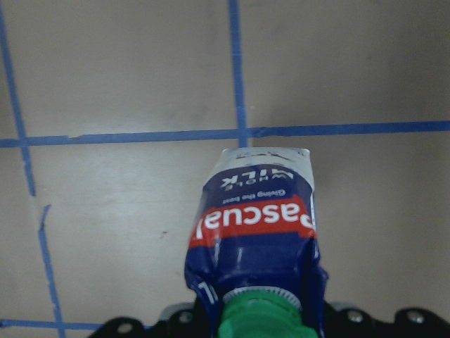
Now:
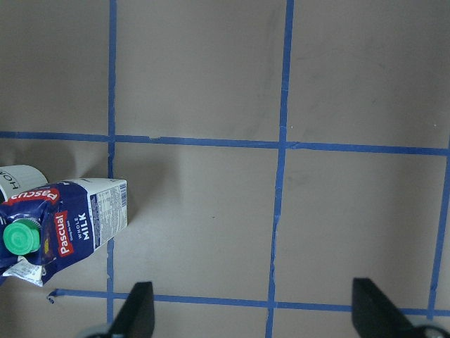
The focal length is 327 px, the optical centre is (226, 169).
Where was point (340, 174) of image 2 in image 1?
[325, 166]
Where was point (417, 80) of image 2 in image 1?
[434, 19]
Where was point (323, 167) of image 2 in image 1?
hidden
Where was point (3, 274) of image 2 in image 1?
out of view
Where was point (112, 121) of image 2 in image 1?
[20, 120]
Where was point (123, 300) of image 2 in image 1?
[75, 328]
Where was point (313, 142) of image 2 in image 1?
[285, 125]
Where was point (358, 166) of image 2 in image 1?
[351, 153]
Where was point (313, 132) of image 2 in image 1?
[282, 111]
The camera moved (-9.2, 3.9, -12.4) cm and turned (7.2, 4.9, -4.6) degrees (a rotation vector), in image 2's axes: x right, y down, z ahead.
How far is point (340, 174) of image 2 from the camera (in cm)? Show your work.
In image 1: (325, 166)
Lens distortion: small
With the camera's turn undone = (325, 166) rotated by (-7.2, -4.9, 4.6) degrees = (294, 214)
Disparity in x = 294 - 340 = -46 px
Pixels from centre = 294 - 226 = 68 px
Depth = (focal length * move right - pixels from centre * move ahead) / disparity = (327 * (-9.2) - 68 * (-12.4)) / (-46) = (-3008.4 - (-843.2)) / (-46) = -2165.2 / (-46) = 47.1 cm
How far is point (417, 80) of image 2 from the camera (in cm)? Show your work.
In image 1: (434, 19)
Lens distortion: small
With the camera's turn undone = (434, 19) rotated by (-7.2, -4.9, 4.6) degrees = (397, 86)
Disparity in x = 397 - 417 = -20 px
Pixels from centre = 397 - 226 = 171 px
Depth = (focal length * move right - pixels from centre * move ahead) / disparity = (327 * (-9.2) - 171 * (-12.4)) / (-20) = (-3008.4 - (-2120.4)) / (-20) = -888 / (-20) = 44.4 cm
